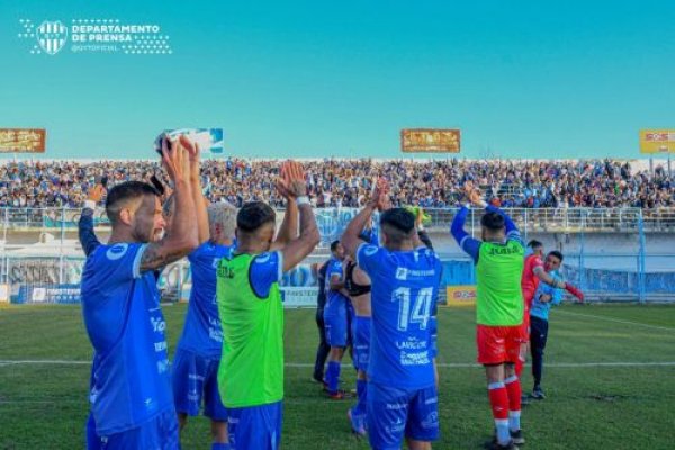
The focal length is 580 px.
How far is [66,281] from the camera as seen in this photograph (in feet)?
106

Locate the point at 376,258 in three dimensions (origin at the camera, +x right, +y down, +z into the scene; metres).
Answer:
(0.33, 0.28, 4.89)

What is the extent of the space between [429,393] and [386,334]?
1.93ft

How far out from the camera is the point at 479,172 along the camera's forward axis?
51125 mm

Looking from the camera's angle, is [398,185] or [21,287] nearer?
[21,287]

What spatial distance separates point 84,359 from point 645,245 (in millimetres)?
38019

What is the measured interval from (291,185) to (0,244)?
3923 cm

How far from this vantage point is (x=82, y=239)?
468cm

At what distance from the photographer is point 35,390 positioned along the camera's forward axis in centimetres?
946

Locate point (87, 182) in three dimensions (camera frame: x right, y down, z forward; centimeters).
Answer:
(-2056, -347, 4775)

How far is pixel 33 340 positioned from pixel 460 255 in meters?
23.6

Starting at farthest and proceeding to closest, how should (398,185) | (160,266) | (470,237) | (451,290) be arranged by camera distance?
1. (398,185)
2. (451,290)
3. (470,237)
4. (160,266)

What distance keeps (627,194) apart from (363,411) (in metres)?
43.3

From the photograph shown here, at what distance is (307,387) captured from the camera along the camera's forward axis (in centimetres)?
995

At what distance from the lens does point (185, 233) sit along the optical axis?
329cm

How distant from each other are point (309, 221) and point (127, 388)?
161 cm

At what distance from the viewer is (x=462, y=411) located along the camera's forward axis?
8.36 m

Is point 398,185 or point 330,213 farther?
point 398,185

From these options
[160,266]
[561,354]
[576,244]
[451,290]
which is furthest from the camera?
[576,244]

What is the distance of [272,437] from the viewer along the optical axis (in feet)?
13.1

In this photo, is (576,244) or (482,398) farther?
(576,244)

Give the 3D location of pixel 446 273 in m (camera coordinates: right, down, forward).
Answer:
(5.76, 2.60, 30.86)

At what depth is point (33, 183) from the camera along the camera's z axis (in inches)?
1848
